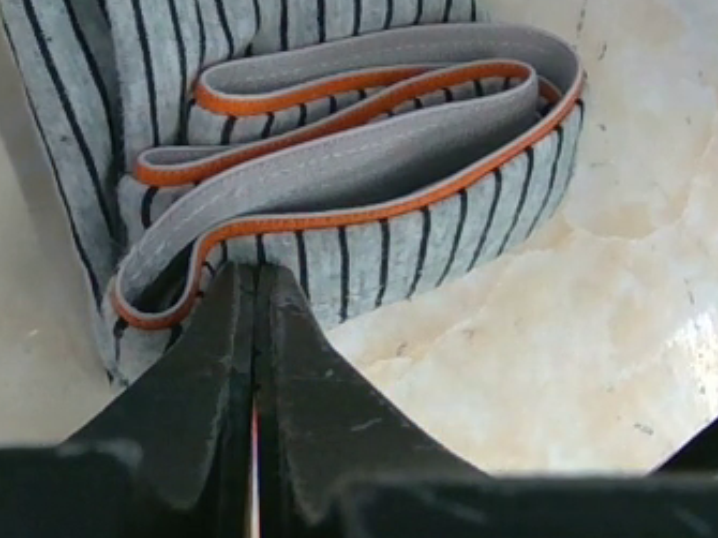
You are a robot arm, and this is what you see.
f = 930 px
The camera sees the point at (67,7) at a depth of 136 mm.
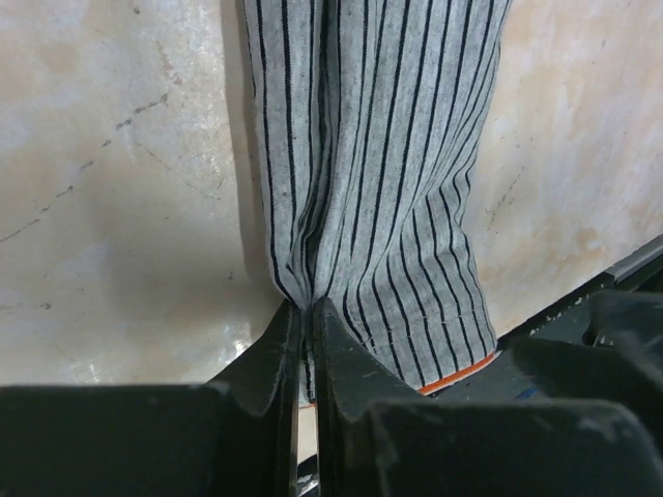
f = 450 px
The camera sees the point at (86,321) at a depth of 110 mm.
